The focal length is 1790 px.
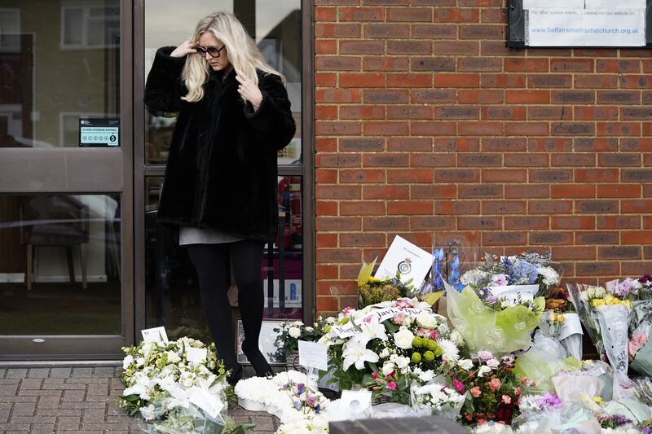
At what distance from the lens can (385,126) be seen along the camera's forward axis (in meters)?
10.0

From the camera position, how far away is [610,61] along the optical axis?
10219mm

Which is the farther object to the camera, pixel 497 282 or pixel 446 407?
pixel 497 282

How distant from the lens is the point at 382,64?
998 centimetres

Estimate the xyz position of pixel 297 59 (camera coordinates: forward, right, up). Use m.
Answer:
(10.37, -0.17, 0.91)

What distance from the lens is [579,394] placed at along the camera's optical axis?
8187 mm

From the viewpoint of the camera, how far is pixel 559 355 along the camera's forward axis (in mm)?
9148

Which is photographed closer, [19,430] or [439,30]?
[19,430]

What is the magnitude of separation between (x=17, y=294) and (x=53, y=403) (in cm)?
235

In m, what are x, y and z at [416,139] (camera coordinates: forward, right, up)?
(10.04, 0.50, 0.43)

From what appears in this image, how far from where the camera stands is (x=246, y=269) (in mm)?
9039

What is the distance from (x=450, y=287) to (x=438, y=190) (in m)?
1.39

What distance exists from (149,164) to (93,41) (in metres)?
1.32

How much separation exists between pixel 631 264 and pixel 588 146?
73 centimetres

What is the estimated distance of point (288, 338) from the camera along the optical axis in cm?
970

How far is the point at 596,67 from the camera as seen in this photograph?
10.2 m

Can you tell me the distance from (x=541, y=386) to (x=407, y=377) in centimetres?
80

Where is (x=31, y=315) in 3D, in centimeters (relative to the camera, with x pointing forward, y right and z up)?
(1073, -176, -59)

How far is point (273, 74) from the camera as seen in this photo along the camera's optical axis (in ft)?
30.2

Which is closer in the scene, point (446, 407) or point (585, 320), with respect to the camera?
point (446, 407)

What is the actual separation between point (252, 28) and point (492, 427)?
3.58 meters
